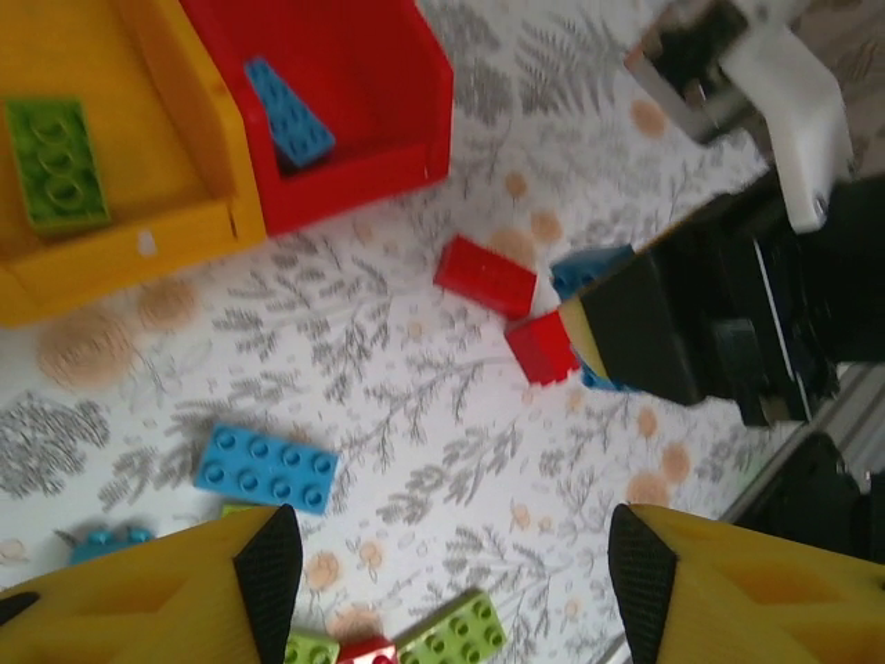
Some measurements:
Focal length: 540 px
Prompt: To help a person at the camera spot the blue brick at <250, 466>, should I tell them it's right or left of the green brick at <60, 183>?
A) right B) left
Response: A

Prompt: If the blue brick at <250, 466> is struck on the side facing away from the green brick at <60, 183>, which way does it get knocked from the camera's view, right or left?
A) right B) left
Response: B

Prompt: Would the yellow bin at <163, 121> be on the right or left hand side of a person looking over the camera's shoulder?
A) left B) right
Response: A

